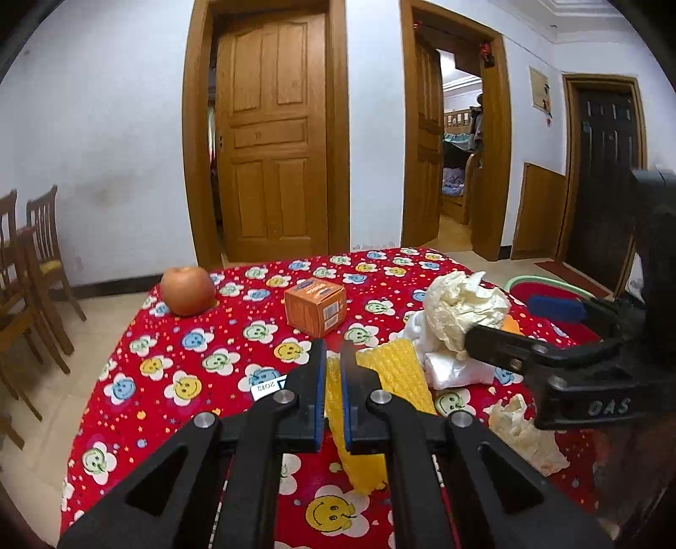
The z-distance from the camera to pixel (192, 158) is 1.22 m.
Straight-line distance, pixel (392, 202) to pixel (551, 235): 1.85 m.
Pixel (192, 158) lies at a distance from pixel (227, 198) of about 0.50 m.
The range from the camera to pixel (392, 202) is 1.58 m.
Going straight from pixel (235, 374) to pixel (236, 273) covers 0.23 m.
